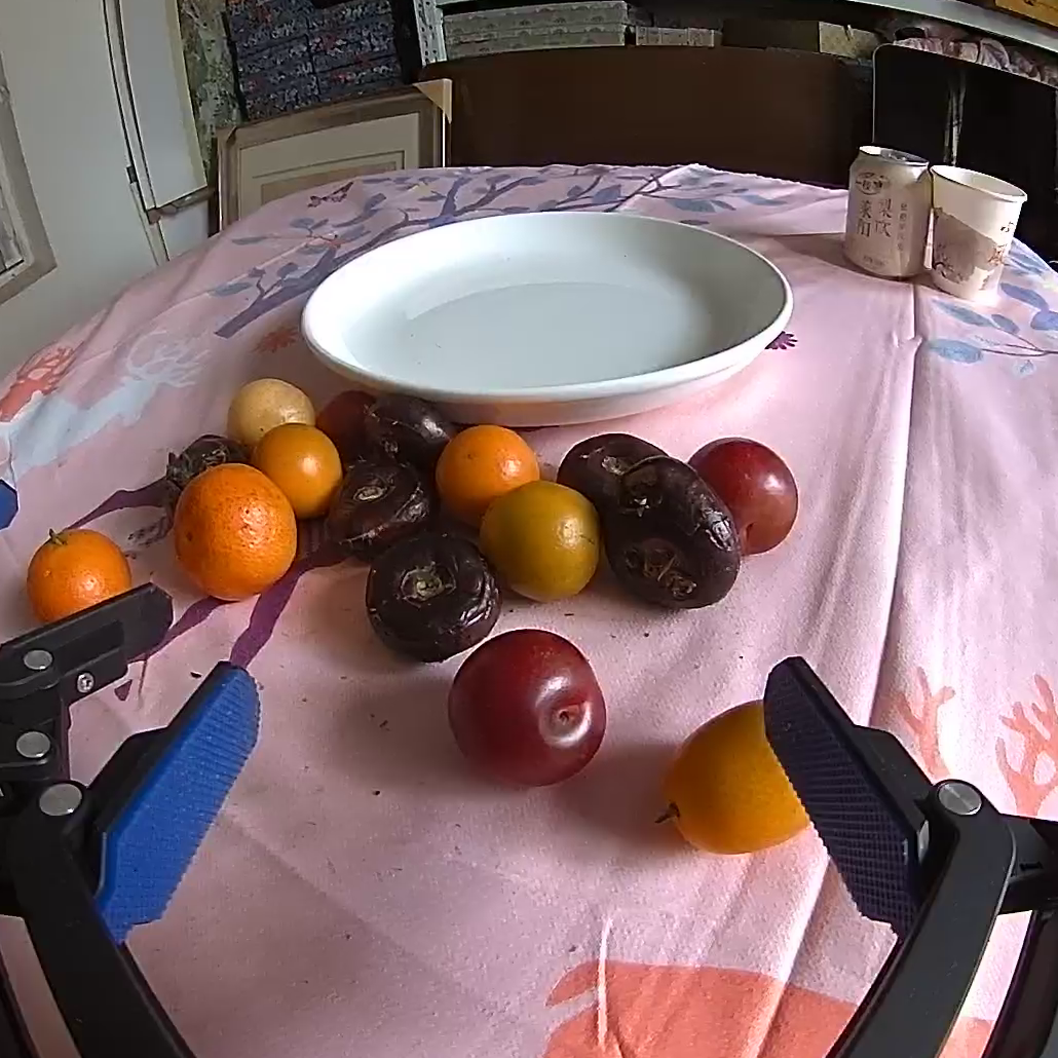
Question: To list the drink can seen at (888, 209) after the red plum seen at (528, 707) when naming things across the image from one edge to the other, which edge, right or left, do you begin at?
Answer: left

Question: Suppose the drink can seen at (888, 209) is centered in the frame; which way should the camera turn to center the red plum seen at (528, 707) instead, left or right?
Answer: left

